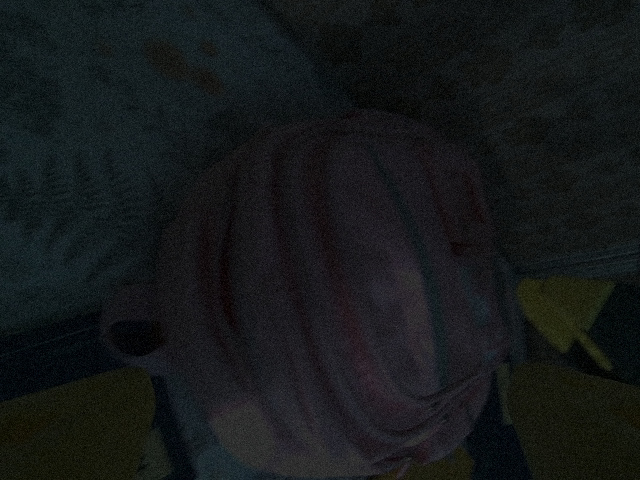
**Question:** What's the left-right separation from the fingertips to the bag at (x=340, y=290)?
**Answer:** Measured sideways from the fingers, the position of the bag at (x=340, y=290) is 10 mm to the right.

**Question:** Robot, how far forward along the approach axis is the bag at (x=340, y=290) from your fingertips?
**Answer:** The forward distance from the fingertips along the approach axis to the bag at (x=340, y=290) is 171 mm.

